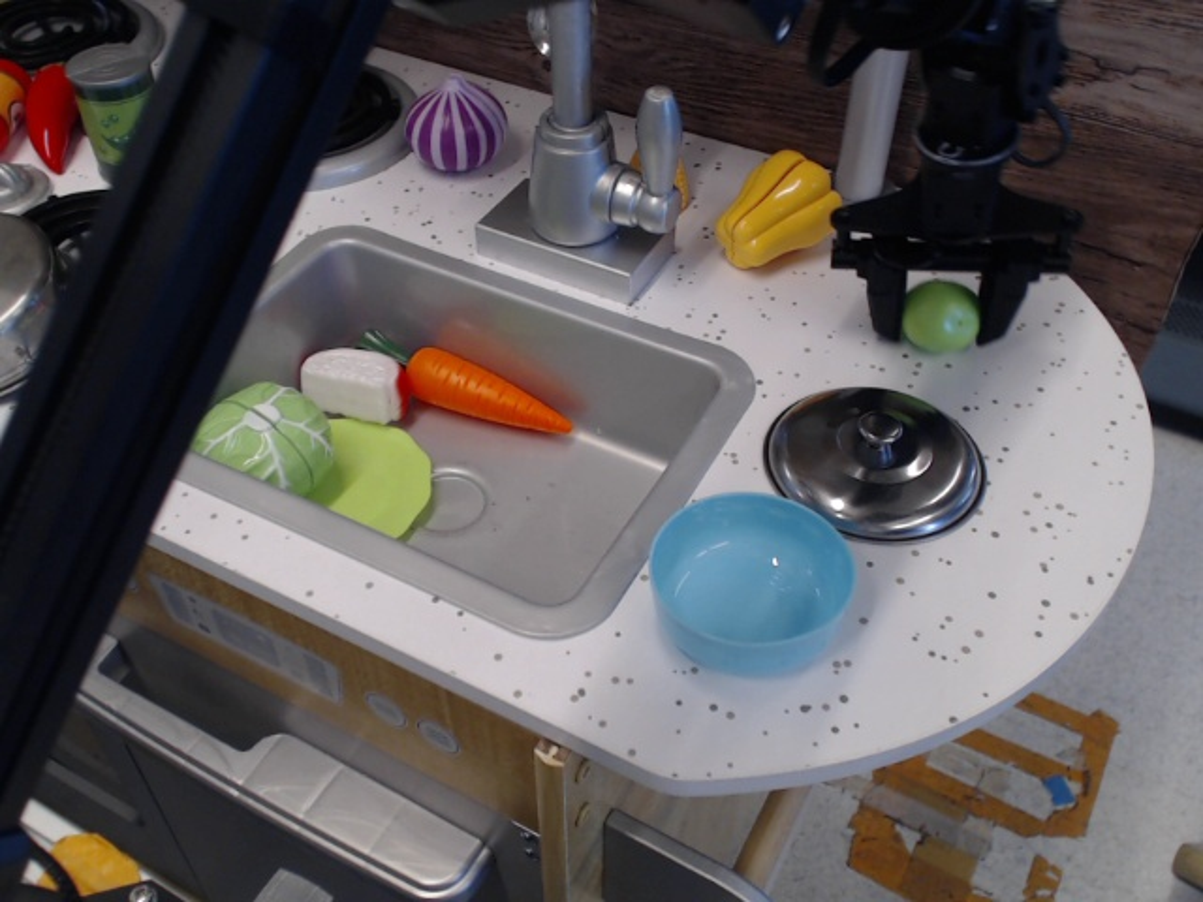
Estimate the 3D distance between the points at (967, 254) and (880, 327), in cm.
5.2
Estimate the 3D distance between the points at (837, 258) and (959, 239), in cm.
5.5
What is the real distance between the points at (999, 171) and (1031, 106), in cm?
3.1
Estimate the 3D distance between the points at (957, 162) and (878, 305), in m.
0.088
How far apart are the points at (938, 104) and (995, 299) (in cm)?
10.1
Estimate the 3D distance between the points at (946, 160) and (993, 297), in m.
0.085
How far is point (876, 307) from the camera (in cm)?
51.9
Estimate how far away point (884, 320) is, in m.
0.525
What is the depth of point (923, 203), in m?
0.474
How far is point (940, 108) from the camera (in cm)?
44.1
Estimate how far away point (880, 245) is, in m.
0.500
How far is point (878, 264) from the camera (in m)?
0.498
